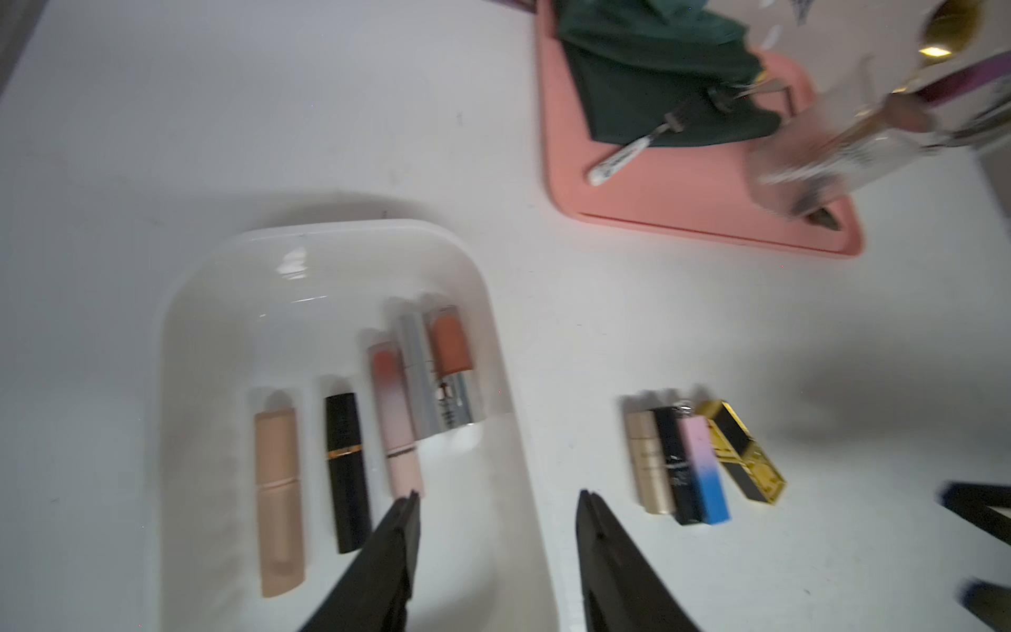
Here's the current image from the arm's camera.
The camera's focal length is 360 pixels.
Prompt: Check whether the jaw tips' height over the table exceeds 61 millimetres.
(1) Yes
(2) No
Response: 1

